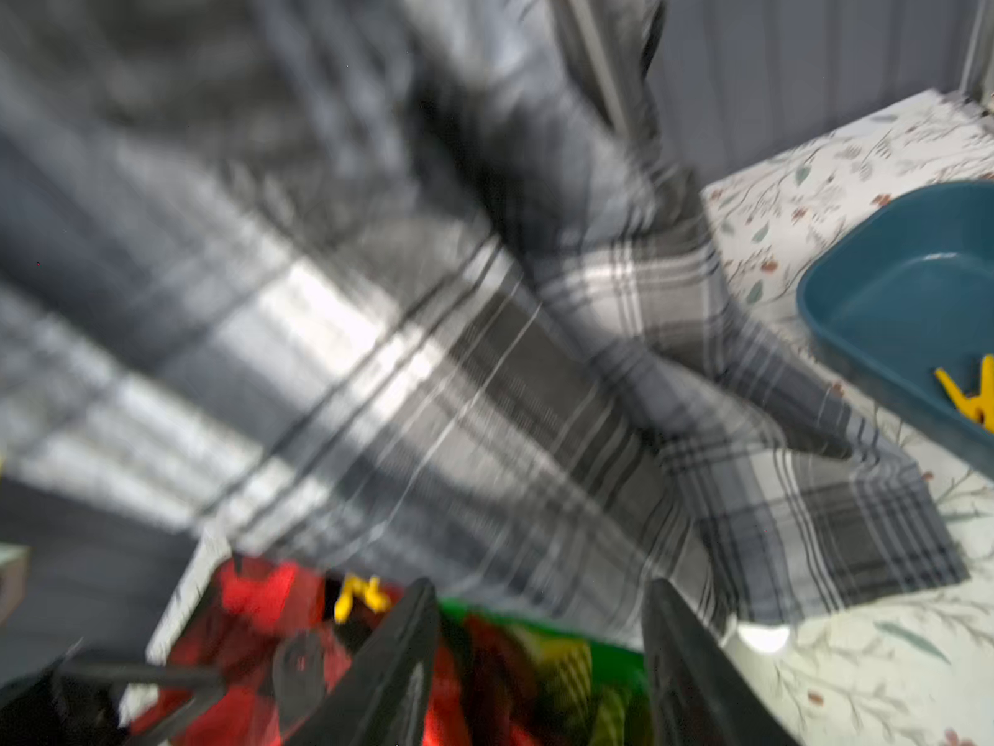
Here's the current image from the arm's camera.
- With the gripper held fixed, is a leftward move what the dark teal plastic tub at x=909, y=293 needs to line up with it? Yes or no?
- yes
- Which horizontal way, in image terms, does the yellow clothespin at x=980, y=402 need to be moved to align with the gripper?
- left
